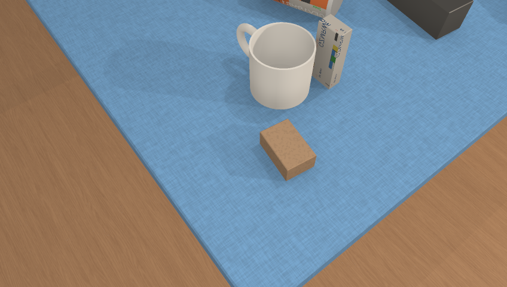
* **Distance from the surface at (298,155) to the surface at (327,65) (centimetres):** 12 centimetres
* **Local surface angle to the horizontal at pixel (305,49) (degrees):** 90°
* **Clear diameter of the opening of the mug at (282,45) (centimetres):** 7 centimetres
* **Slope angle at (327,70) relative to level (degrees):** 90°
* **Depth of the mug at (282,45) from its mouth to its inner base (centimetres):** 7 centimetres
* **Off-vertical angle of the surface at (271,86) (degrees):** 0°
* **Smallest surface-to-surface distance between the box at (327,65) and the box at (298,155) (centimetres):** 8 centimetres
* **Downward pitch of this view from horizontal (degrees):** 57°
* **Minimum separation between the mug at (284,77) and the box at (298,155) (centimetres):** 3 centimetres
